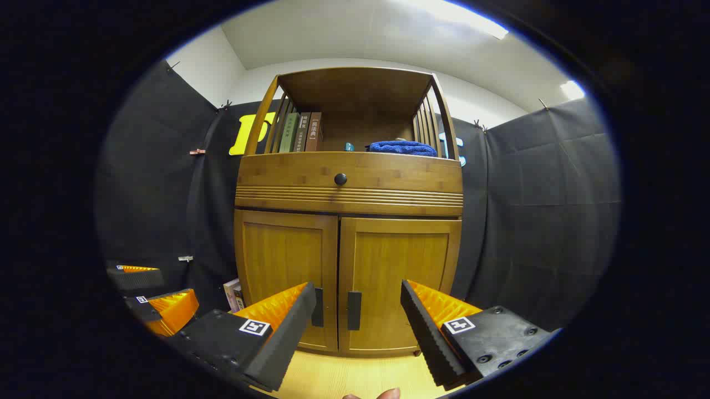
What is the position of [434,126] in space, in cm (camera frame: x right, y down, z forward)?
(33.4, -37.4, 63.9)

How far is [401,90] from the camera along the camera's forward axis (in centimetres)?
62.9

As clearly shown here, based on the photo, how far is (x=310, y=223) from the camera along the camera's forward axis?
1.243 feet

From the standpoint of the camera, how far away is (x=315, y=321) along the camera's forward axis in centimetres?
35.0

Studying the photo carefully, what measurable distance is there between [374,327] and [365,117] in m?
1.008

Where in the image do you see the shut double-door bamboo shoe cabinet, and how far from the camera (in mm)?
(348, 233), 372 mm

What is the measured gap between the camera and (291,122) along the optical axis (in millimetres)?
658

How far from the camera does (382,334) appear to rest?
351 millimetres

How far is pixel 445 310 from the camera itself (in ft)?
0.267

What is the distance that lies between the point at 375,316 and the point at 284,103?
976mm

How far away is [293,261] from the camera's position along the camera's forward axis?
375 mm

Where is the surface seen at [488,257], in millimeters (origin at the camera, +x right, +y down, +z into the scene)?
(841, 384, 847)

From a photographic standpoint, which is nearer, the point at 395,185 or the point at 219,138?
the point at 395,185

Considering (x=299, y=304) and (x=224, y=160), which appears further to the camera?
(x=224, y=160)

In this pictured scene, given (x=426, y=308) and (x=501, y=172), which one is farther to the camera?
(x=501, y=172)

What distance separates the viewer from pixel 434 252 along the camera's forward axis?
0.362m

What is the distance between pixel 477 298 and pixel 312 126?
57.77 inches

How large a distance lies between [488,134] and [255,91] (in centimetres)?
190.6
